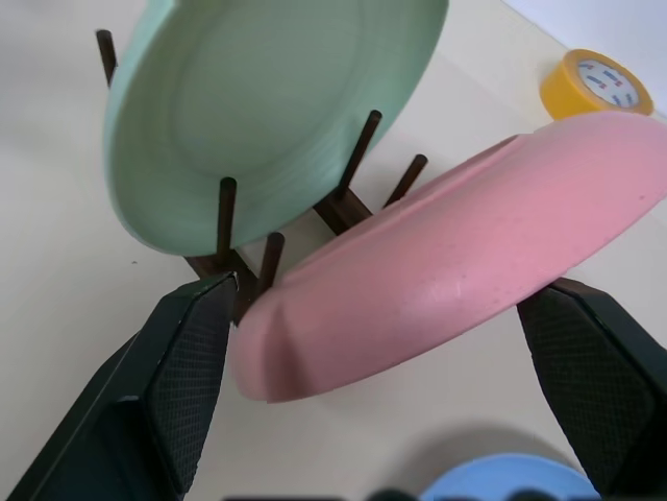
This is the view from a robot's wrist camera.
Looking at this photo, what's the depth of the spot at pixel <421, 293>?
Answer: roughly 9.0 centimeters
What's the z-distance of the spot at pixel <570, 89> from the camera?
Answer: roughly 43.2 centimeters
Which one is deeper in the image, the spot at pixel <261, 210> or the spot at pixel <608, 330>?
Answer: the spot at pixel <261, 210>
What's the depth of the spot at pixel <204, 241> in this frame?
Answer: roughly 22.6 centimeters
Report the depth value at the spot at pixel <201, 171>.
Answer: roughly 20.5 centimeters
